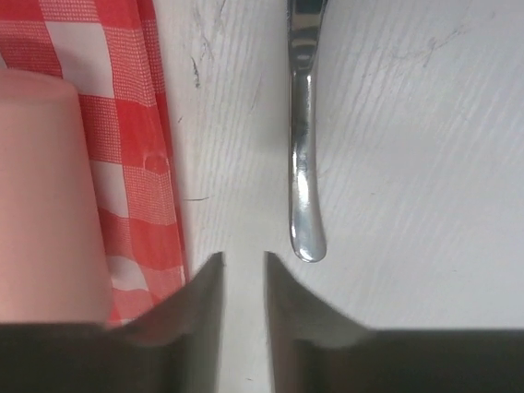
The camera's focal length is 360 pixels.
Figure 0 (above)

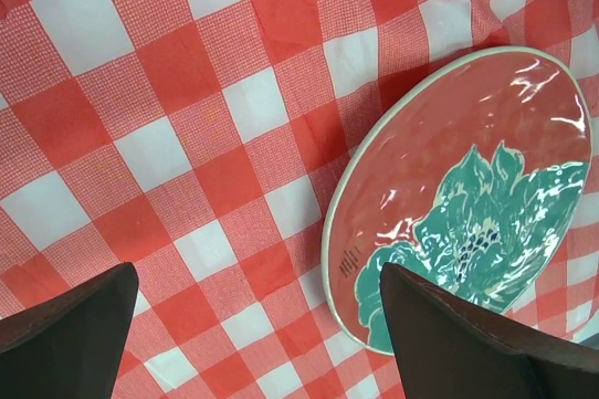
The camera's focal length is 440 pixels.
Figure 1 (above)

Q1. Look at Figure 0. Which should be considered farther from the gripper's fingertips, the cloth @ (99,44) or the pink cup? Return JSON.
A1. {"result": "cloth"}

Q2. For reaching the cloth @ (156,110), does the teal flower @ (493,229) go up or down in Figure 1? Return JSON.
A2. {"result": "up"}

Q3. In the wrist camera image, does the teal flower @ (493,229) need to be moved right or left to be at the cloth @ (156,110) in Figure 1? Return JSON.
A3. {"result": "left"}

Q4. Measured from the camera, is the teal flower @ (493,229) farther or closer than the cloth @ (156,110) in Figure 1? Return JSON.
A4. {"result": "farther"}

